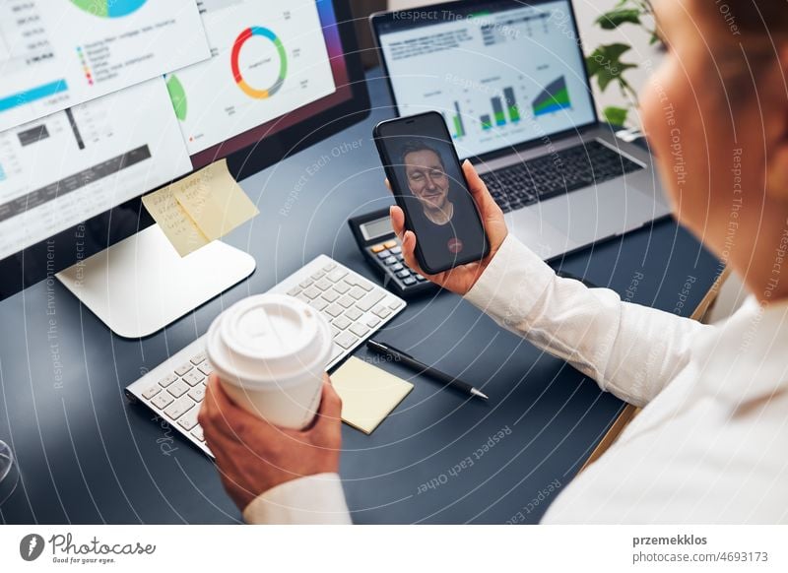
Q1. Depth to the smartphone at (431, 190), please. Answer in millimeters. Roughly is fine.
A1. approx. 778 mm

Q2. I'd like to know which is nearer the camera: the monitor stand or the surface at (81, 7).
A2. the surface at (81, 7)

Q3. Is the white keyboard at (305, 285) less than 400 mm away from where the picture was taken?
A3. nope

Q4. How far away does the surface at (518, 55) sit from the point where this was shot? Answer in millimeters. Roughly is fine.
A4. approx. 989 mm

